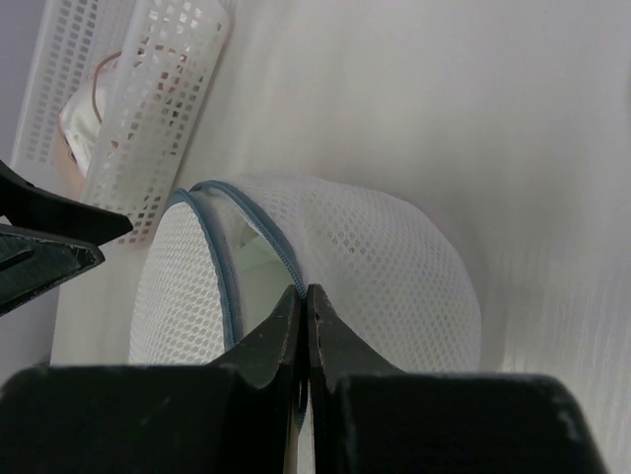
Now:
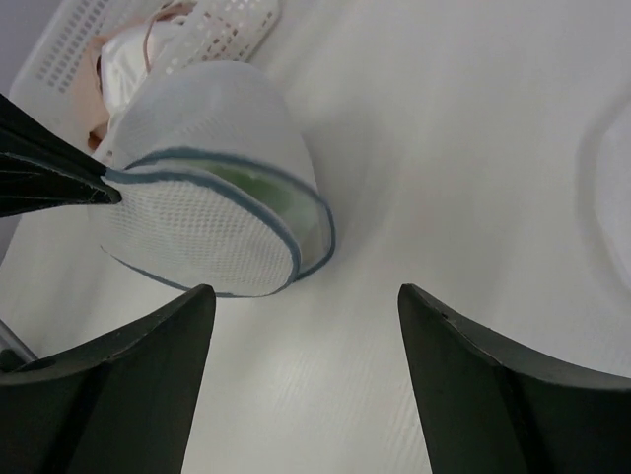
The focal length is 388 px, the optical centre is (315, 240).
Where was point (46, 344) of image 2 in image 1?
hidden
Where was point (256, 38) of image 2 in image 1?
[212, 57]
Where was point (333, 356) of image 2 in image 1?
hidden
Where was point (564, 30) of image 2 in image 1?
out of view
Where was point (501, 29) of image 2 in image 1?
out of view
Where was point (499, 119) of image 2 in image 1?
[500, 81]
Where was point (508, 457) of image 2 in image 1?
on the gripper
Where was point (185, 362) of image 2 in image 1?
on the gripper
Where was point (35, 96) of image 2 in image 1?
[31, 175]
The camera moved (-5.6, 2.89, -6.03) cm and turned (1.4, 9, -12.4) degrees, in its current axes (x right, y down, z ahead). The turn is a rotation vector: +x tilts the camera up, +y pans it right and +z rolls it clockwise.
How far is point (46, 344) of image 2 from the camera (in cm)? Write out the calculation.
In image 1: hidden, so can't triangulate
Estimated depth ≈ 52.3 cm
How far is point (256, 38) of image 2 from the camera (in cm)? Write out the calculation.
In image 1: (212, 57)
Lens distortion: small
Corrected for the turn = (212, 57) rotated by (-1.4, -9, 12.4) degrees = (189, 35)
Shift in x = 189 - 256 = -67 px
Pixels from centre = 189 - 315 = -126 px
Depth = (focal length · move right - pixels from centre · move ahead) / shift = (388 · (-5.6) - (-126) · (-6.03)) / (-67) = (-2172.8 - 759.78) / (-67) = -2932.58 / (-67) = 43.8 cm
